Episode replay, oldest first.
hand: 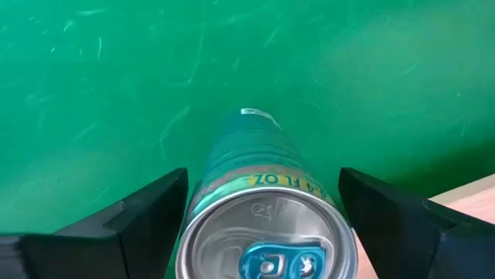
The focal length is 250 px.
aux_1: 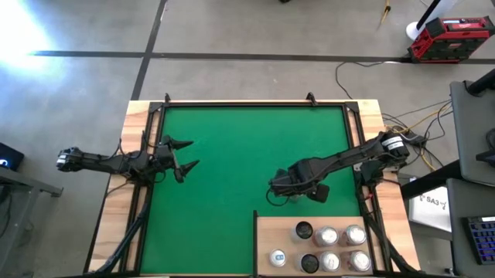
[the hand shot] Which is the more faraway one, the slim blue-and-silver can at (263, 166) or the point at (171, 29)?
point at (171, 29)
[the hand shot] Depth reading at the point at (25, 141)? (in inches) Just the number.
8.1
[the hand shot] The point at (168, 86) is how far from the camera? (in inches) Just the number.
7.6
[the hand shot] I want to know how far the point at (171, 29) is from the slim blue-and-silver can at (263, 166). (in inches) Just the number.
5.6
